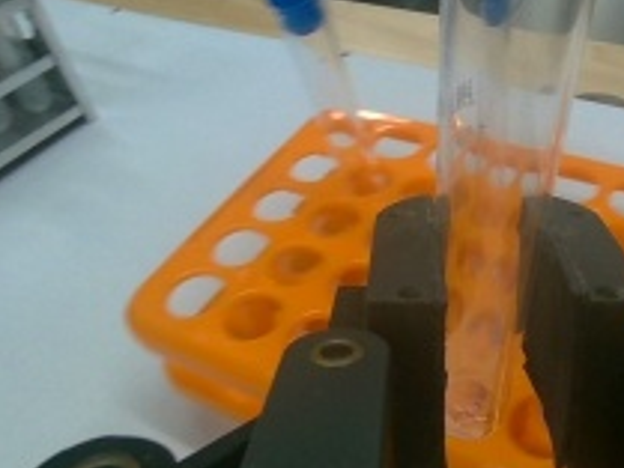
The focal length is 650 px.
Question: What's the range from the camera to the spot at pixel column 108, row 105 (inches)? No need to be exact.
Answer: 16 inches

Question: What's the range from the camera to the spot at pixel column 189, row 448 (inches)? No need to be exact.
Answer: 9 inches

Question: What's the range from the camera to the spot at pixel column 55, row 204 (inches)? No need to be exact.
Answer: 14 inches

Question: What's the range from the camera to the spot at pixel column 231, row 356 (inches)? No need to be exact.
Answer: 7 inches

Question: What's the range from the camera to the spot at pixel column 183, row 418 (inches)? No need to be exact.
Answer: 9 inches

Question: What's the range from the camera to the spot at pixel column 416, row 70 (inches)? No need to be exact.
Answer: 15 inches

